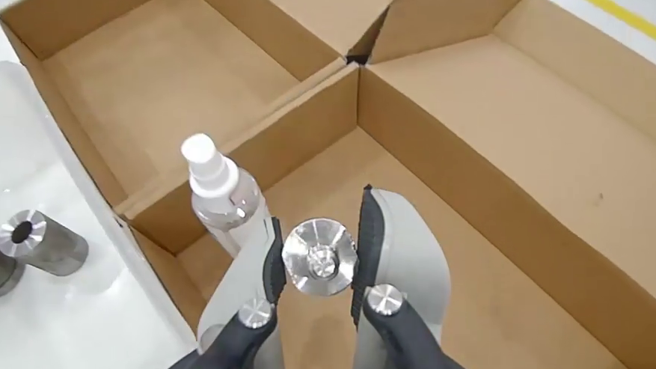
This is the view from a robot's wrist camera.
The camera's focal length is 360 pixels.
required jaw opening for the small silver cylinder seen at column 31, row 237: 3.6 centimetres
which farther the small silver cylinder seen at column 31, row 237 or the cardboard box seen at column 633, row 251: the small silver cylinder
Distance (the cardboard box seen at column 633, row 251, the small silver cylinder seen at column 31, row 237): 40.6 centimetres
